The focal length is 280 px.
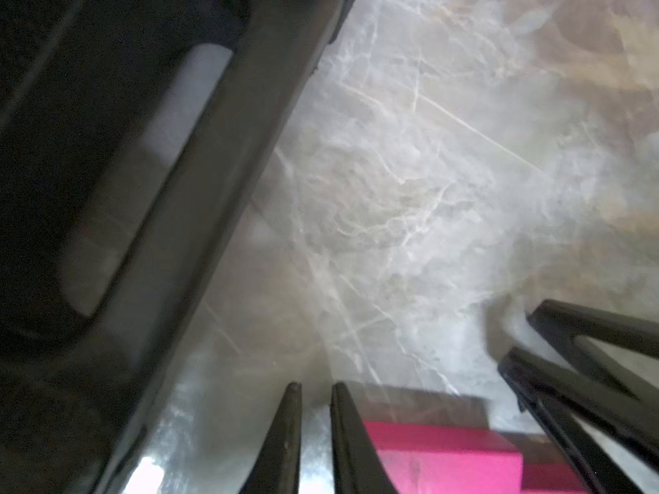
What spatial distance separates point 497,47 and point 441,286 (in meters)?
0.104

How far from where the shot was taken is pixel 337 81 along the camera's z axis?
0.107m

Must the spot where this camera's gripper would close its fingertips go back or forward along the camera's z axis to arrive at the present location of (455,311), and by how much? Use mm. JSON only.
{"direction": "forward", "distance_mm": 20}

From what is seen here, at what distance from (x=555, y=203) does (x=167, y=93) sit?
0.542ft

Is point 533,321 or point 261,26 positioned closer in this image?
point 261,26

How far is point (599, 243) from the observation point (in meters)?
0.136

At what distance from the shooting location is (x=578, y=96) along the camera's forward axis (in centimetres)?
13.7

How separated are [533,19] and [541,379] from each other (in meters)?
0.148

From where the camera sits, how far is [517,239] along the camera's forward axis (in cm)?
12.5

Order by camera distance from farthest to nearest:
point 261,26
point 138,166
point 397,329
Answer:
point 397,329 > point 138,166 > point 261,26

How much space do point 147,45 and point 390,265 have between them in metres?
0.101

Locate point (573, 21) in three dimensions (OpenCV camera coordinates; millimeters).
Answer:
(118, -102, 139)

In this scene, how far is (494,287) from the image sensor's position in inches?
4.76

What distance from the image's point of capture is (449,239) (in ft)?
0.382

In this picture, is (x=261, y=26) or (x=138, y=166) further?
(x=138, y=166)

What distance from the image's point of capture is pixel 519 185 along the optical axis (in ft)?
0.415

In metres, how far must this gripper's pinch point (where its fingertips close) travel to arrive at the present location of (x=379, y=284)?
0.045

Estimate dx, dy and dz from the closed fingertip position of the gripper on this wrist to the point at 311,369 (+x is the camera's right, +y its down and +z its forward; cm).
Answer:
(-0.2, -0.8, 0.5)

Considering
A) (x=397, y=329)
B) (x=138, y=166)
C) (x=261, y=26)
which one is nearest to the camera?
(x=261, y=26)

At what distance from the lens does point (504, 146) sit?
12.5cm

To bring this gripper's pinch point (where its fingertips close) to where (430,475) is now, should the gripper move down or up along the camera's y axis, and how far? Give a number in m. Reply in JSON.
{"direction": "down", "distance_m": 0.021}

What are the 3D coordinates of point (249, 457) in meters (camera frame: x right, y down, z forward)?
(-0.027, 0.067, 0.094)

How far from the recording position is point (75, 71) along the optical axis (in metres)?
0.054

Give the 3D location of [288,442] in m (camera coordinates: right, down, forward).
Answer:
(-0.010, 0.045, 0.069)

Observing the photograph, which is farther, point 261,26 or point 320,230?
point 320,230

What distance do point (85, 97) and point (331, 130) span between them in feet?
0.241

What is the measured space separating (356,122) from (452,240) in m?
0.059
